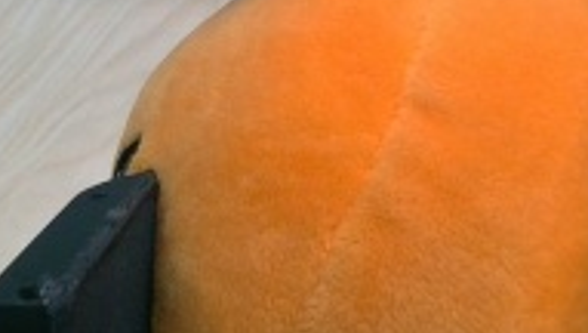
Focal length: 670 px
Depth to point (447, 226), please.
7.7 cm.
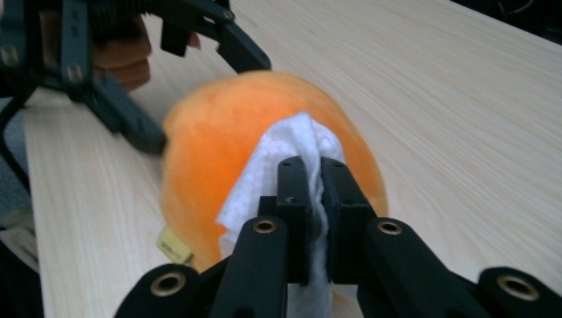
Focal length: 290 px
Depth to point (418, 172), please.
23.9 cm.
